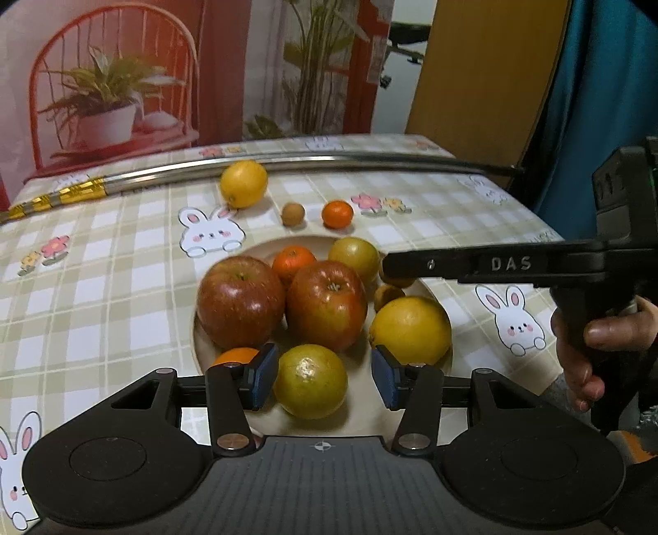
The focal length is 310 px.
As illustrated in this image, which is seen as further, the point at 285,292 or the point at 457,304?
the point at 457,304

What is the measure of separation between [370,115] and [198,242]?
73.2 centimetres

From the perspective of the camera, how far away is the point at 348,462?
5.5cm

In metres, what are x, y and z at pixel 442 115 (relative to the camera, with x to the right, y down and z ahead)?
(0.299, -0.406, 0.654)

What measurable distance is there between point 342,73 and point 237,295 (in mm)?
753

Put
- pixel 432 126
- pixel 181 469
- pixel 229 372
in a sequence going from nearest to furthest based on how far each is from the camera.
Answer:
1. pixel 181 469
2. pixel 229 372
3. pixel 432 126

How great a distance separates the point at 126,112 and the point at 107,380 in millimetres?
619

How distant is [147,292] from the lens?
9.68 inches

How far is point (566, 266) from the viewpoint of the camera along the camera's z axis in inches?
4.27

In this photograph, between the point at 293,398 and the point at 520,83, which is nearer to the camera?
the point at 293,398

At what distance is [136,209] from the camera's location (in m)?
0.330

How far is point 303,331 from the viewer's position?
0.645ft

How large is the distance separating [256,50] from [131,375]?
70.3 centimetres

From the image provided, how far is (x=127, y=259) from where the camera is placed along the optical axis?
269mm

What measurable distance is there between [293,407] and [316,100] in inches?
30.37

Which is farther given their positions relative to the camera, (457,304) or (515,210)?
(515,210)

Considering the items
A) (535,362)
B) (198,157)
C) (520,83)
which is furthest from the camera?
(520,83)

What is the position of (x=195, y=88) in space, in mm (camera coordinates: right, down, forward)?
(-293, -430, 557)

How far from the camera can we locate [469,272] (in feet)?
0.501

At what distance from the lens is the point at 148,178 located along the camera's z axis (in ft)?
1.175

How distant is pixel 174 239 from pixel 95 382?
0.573 ft

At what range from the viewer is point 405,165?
19.42 inches

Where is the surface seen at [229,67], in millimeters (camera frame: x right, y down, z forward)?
(-216, -481, 559)
